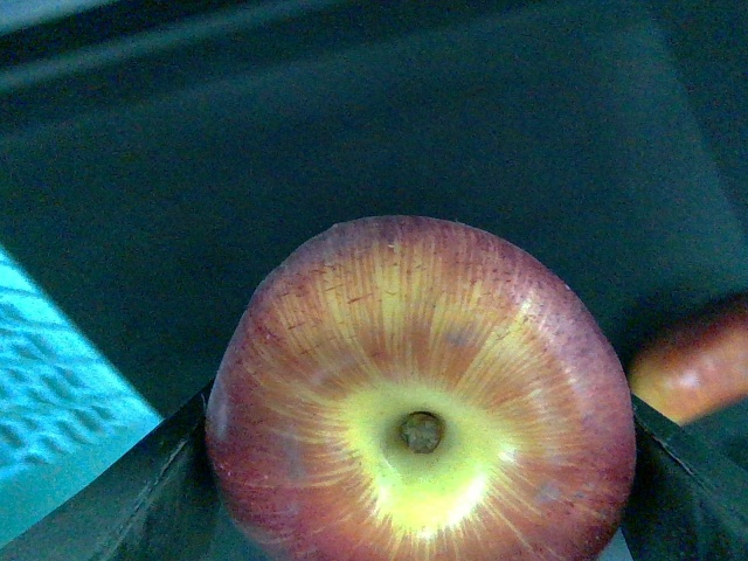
Right now, the apple at (418,402) is 0.033 metres from the gripper tips.
